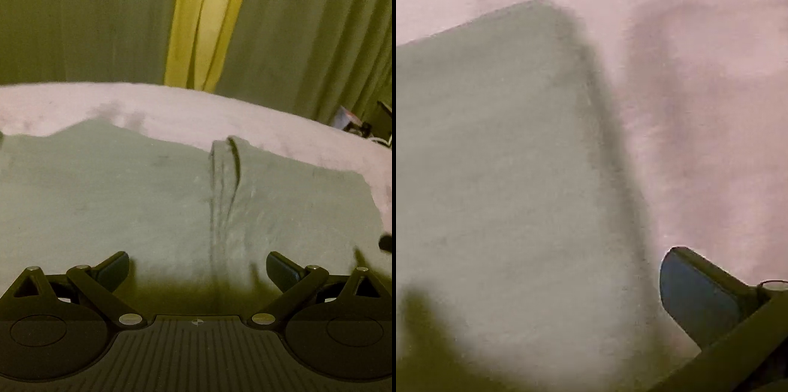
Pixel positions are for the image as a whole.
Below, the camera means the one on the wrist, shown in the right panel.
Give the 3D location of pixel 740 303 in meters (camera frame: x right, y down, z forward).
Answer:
(0.029, 0.021, 0.103)

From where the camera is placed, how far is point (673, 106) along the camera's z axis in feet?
0.778

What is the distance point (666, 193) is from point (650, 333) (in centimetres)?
5.8

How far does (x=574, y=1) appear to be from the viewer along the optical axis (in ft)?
0.942

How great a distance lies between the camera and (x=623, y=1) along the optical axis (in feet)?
0.924

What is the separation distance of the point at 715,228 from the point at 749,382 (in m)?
0.133

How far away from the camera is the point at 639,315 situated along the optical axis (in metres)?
0.184

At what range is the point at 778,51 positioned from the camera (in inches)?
9.61

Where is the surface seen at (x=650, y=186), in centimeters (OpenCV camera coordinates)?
(2.3, -0.3, 21.7)

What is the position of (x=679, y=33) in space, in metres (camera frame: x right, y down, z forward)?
(0.044, -0.077, 0.262)

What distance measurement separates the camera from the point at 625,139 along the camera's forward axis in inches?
9.13

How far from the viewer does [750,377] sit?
2.88 inches

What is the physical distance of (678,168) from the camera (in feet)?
0.721

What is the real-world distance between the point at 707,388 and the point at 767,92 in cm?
18.8

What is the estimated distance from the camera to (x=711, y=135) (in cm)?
22.6
